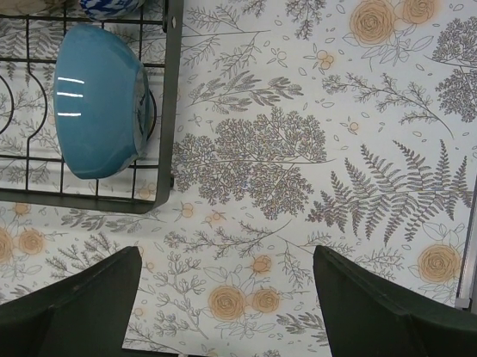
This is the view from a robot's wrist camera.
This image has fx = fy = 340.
[INFO] end effector to the blue bowl at (102,99) axial: 120 millimetres
[INFO] end effector to the rack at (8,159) axial: 183 millimetres
[INFO] the rack L/R of the gripper: Left
[INFO] side offset from the gripper to the blue bowl at (102,99): Left: 84 millimetres
